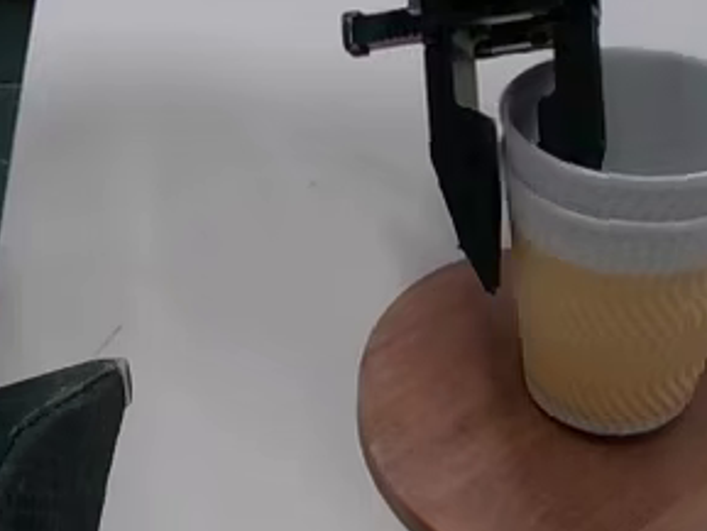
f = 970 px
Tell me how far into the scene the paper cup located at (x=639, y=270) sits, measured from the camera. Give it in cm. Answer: It's roughly 24.0cm from the lens.
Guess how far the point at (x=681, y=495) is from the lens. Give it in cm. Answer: 28.1cm, roughly.
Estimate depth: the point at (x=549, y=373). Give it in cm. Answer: Close to 28.3cm.
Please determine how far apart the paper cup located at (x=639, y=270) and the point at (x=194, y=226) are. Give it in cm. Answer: 19.3cm or so.
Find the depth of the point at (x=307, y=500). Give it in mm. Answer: That's 288mm.
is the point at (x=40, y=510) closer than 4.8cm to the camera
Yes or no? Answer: no
